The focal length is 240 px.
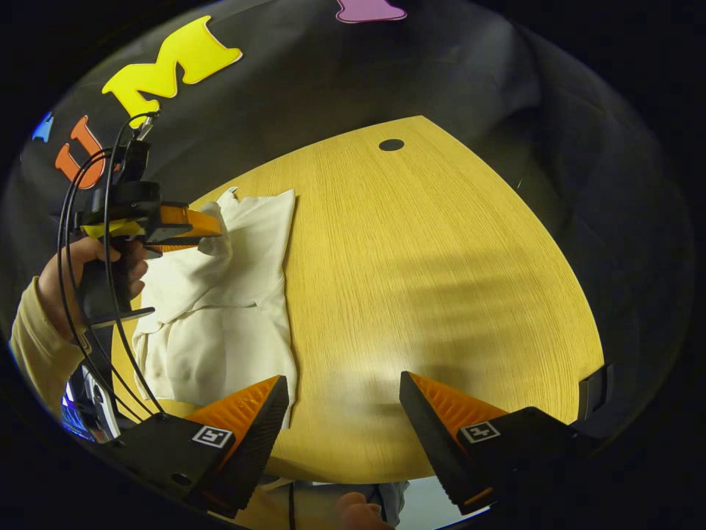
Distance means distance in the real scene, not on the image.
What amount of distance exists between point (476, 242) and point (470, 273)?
0.054m

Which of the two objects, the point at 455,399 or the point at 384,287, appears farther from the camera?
the point at 384,287

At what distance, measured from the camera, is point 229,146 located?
50.5 cm

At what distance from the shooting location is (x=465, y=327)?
0.238 m

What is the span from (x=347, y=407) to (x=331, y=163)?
51.6 centimetres

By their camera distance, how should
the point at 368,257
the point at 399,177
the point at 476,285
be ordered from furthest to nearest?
the point at 399,177 > the point at 368,257 > the point at 476,285

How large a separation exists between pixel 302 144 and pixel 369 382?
0.640 m

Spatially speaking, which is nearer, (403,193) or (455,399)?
(455,399)

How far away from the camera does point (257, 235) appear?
0.409 m

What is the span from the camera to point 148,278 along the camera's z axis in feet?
1.503

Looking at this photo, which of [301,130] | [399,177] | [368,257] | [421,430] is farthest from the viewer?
[301,130]

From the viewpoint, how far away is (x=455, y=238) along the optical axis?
301 mm

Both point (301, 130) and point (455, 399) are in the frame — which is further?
point (301, 130)

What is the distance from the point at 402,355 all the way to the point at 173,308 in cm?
41.5

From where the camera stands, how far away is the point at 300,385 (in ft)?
0.838

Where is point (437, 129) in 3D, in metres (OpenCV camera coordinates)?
(0.206, -0.368, 0.456)

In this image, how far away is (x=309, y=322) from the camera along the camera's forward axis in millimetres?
300

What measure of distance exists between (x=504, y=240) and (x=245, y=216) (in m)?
0.480

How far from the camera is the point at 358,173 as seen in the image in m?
0.437

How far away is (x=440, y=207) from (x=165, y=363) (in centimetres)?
59.0

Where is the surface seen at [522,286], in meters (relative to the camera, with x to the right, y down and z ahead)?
(0.211, 0.029, 0.237)

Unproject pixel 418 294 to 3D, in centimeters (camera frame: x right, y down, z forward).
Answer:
(7.9, 4.1, 27.7)

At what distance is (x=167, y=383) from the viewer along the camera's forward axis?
0.947ft
